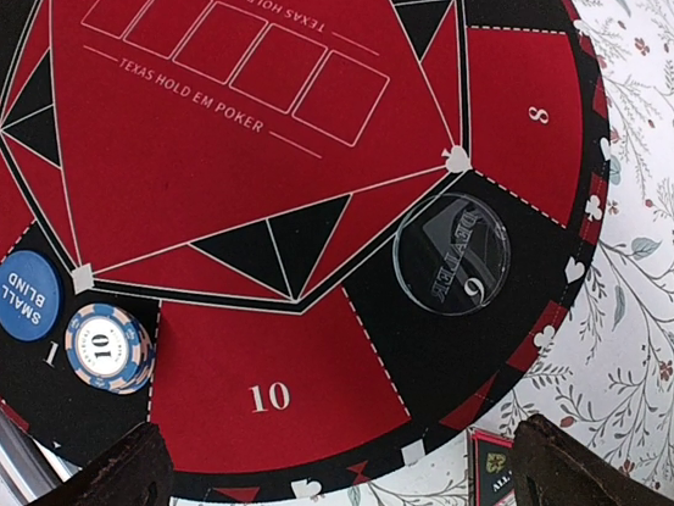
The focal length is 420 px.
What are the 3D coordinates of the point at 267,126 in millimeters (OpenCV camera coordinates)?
(-35, -63, 198)

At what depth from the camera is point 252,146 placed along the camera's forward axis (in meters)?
0.20

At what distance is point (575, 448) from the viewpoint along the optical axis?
0.07m

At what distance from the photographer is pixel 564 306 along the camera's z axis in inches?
8.22

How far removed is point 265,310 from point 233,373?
35mm

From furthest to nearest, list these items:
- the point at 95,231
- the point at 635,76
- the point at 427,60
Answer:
the point at 635,76, the point at 427,60, the point at 95,231

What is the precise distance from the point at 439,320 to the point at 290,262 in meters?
0.08

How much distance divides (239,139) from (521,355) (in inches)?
7.27

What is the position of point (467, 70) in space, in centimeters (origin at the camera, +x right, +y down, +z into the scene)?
(7.4, -10.3, 21.1)

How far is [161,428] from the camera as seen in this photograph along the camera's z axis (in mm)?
183

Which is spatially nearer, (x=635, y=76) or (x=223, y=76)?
(x=223, y=76)

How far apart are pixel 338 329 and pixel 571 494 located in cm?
13.7

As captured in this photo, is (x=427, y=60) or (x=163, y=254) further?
(x=427, y=60)

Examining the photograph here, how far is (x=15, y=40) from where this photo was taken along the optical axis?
18.4cm

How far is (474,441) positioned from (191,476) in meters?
0.15

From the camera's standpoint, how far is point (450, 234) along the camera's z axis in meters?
0.20

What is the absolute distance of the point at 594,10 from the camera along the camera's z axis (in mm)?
230

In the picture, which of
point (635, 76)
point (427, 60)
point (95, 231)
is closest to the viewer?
point (95, 231)

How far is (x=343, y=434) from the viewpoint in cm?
19.2

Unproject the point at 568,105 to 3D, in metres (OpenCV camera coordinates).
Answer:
(0.143, -0.090, 0.218)

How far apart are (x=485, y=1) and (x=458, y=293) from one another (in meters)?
0.18

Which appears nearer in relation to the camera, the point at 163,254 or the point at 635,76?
the point at 163,254

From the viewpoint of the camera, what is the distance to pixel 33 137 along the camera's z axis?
184mm
